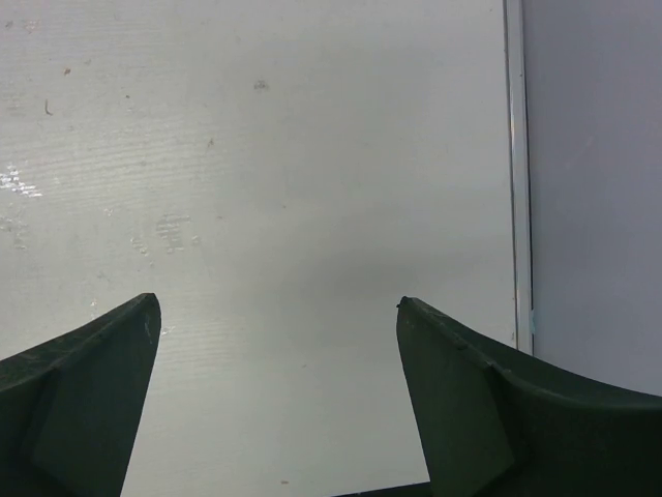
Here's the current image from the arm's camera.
Prompt: Looking at this photo, what's the depth of the spot at x=464, y=78 in centimeters? No need to be exact.
Response: 34 cm

Prompt: I need to know: is the spot at x=40, y=278 over 23 cm from the camera? True or false?
Response: True

Prompt: From where this photo was taken, how far away is the spot at x=158, y=44 in centimeters? No need to be exact.
Response: 29 cm

Prompt: I need to know if the spot at x=342, y=458 is closer than 22 cm to the camera. True or false?
Response: False

Prompt: Give me the range from the camera to the spot at x=610, y=119. (in centimeters) No need to be exact.
Response: 32 cm

Prompt: Distance from the spot at x=342, y=458 to the spot at x=158, y=44 in centimeters? No need to be exact.
Response: 33 cm

Prompt: Who is nearer to the camera, the spot at x=375, y=395 or the spot at x=148, y=208?
Response: The spot at x=148, y=208

Prompt: how far is it the spot at x=148, y=208 to the spot at x=40, y=278
(in centimeters) No need to be exact.
Response: 9 cm

